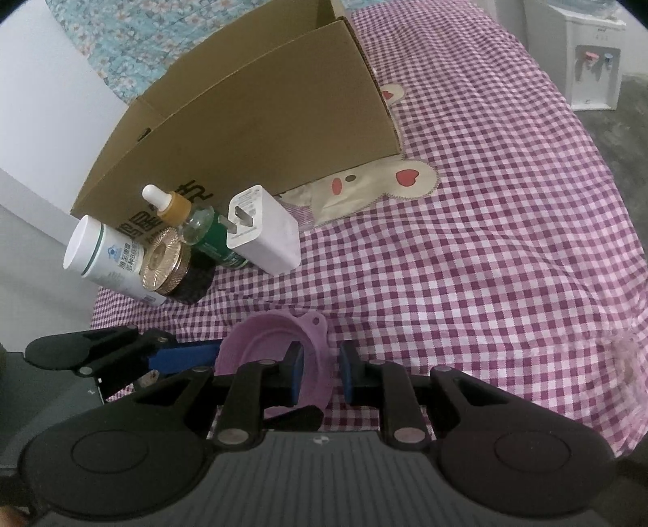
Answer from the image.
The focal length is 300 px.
Q: Measured against the purple-and-white checked cloth near (511, 277), does the white charger sit left or right in the frame?
A: left
Q: Moving the purple-and-white checked cloth near (511, 277) toward the box near (278, 103): is that a move to the left or to the right in this view?
A: left
Q: Is the white charger less broad than 32 millimetres?
A: no
Q: For the white charger to reach the box near (278, 103), which vertical direction in the image does it need to move?
A: up
Q: Starting from the purple-and-white checked cloth near (511, 277), which way in the image do you go to reach the box near (278, 103): up or down?
A: up
